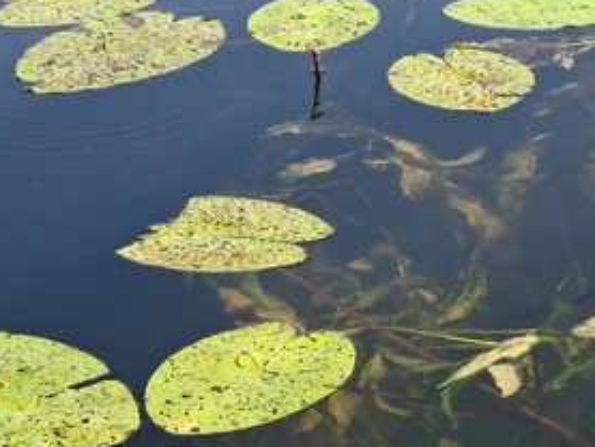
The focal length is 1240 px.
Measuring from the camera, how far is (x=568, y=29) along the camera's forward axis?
15.1 feet

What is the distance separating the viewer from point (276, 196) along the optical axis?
378 cm

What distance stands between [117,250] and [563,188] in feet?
4.38

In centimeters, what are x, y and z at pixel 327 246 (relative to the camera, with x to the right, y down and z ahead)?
(9, 6, 355)

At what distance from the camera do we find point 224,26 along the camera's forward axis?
477cm

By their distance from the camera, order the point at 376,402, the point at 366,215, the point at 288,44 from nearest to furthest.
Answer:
the point at 376,402
the point at 366,215
the point at 288,44

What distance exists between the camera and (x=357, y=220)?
3661mm

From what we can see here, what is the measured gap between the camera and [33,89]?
445cm

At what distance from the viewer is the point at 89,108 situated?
433 centimetres

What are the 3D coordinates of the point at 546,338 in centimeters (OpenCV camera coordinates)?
(63, 29, 314)

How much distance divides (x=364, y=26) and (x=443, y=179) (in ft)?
3.48

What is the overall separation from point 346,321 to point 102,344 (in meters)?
0.64

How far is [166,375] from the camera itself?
303 cm

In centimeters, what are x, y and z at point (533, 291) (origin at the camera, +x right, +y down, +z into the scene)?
(63, 18, 332)

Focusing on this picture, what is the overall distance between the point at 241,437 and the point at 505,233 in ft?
3.57

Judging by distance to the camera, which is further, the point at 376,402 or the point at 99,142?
the point at 99,142

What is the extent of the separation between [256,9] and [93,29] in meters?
0.63

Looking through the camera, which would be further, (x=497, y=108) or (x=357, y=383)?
(x=497, y=108)

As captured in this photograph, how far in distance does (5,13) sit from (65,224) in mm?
1561

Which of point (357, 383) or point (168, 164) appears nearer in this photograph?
point (357, 383)

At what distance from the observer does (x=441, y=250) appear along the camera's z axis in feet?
11.5

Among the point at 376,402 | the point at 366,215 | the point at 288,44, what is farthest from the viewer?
the point at 288,44

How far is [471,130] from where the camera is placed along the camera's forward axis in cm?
403
